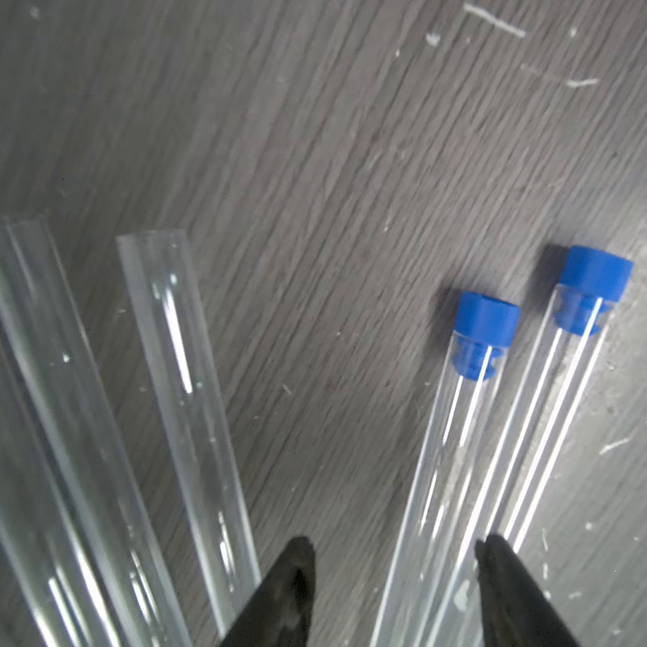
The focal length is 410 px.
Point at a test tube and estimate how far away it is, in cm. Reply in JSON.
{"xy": [156, 255], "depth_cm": 11.0}
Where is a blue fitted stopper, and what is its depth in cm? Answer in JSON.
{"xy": [595, 272], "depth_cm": 10.1}
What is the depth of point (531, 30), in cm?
10.2
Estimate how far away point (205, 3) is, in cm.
10.0
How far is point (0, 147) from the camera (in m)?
0.10
